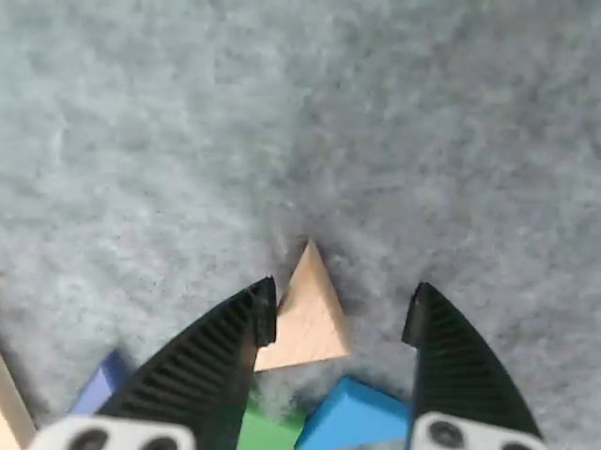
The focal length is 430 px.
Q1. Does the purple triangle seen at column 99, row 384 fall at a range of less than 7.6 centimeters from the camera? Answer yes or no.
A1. no

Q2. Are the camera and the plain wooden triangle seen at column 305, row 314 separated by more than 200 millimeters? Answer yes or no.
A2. no

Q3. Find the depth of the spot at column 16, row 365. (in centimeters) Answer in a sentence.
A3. The distance between the lens and the spot at column 16, row 365 is 14.5 centimeters.

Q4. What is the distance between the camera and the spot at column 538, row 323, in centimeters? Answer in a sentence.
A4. Seen from the camera, the spot at column 538, row 323 lies at a depth of 12.4 centimeters.

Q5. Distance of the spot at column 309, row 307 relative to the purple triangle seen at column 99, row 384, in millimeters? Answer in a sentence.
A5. The Euclidean distance from the purple triangle seen at column 99, row 384 to the spot at column 309, row 307 measures 74 millimeters.

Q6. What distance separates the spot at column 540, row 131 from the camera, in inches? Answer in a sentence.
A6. The z-distance from the camera to the spot at column 540, row 131 is 3.9 inches.

